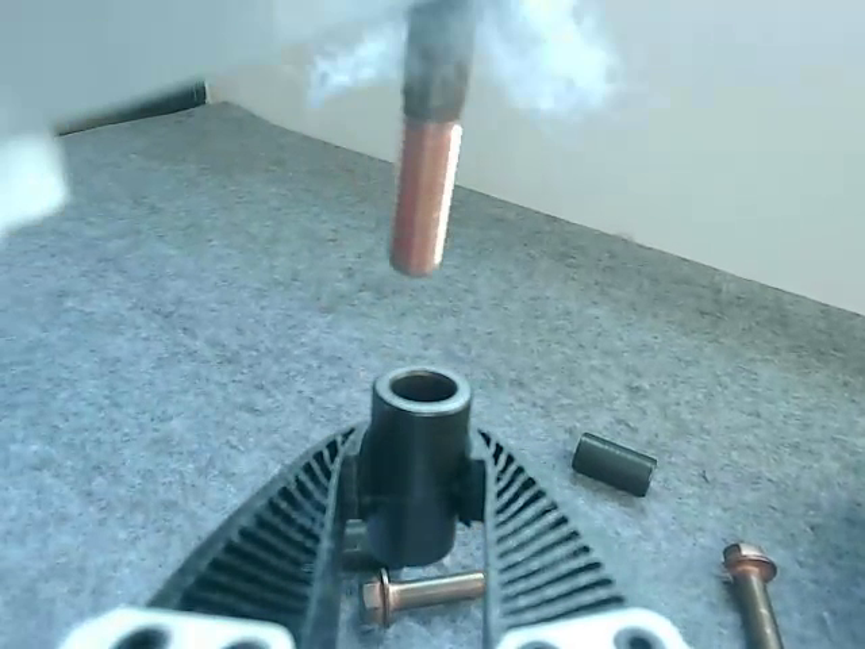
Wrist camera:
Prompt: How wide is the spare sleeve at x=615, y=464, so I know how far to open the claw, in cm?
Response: 2

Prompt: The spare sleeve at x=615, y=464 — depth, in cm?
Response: 27

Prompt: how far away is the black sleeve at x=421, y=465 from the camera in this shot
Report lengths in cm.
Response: 12

